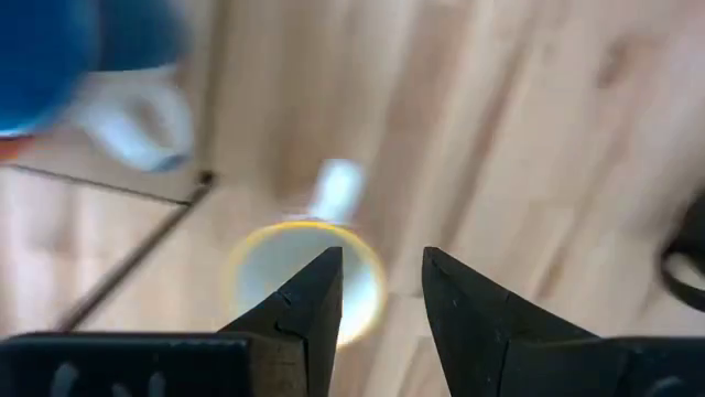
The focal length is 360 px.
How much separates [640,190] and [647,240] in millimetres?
50

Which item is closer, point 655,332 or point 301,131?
point 301,131

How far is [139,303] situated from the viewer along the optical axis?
319mm

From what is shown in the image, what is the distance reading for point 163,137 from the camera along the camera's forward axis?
0.734 ft

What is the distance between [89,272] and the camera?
0.31 metres

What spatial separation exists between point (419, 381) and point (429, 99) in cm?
27.2

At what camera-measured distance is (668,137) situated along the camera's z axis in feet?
0.89

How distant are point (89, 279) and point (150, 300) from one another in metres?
0.05

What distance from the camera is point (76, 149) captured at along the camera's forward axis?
0.736ft

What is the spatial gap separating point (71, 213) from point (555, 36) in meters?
0.39

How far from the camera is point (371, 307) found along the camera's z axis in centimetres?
19.9

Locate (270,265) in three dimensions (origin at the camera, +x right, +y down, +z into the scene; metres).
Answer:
(-0.045, 0.034, 0.188)

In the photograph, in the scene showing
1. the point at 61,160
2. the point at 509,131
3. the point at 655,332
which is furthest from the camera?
the point at 655,332

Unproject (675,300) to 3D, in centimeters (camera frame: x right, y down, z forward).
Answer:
(29.5, 9.1, 32.5)

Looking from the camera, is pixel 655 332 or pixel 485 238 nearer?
pixel 485 238

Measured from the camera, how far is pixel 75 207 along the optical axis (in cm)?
28.6

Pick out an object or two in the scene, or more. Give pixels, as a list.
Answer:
- blue mug [45, 50]

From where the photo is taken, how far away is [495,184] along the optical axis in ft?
0.93
